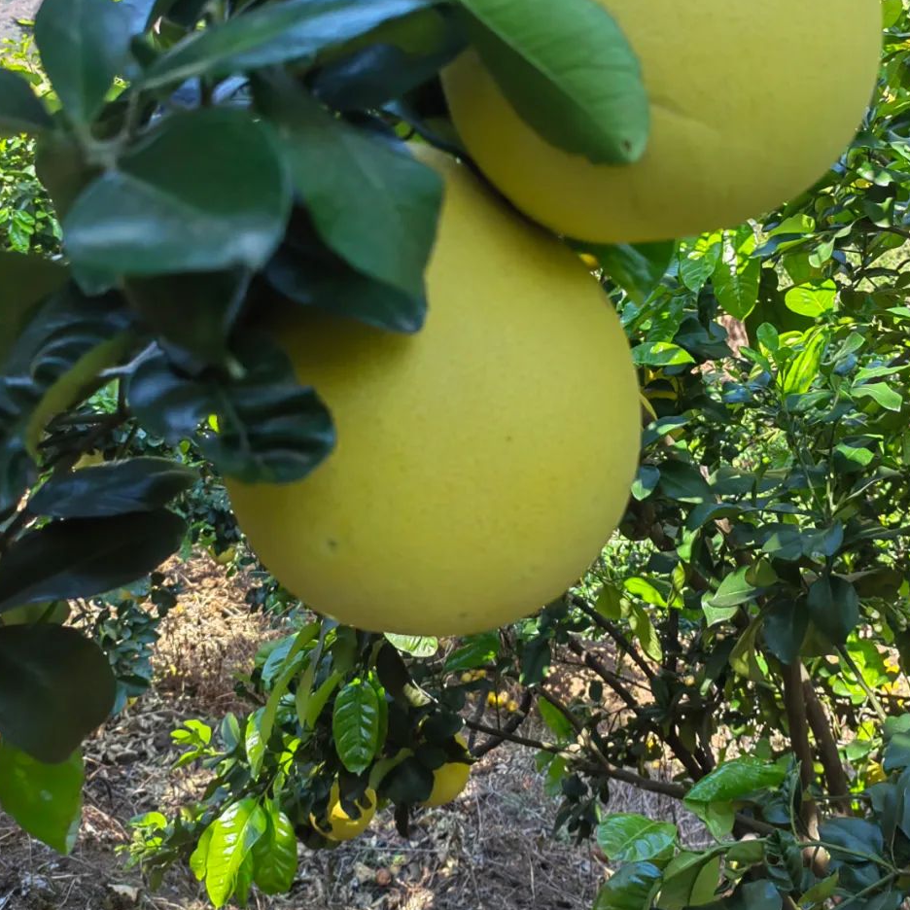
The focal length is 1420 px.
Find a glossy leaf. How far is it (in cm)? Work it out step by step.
Pixel: (184, 201)
Edges: (69, 252), (278, 159)
Size in pixels = √((278 - 69)² + (252 - 159)²) = 229 px
True size ≈ 6.4 cm
Depth = focal length × true size / size in pixels = 1420 × 6.4 / 229 = 39.7 cm
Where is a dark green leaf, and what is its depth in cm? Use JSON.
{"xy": [287, 31], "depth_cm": 42.5}
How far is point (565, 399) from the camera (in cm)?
54.8
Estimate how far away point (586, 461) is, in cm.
55.9
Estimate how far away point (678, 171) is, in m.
0.532
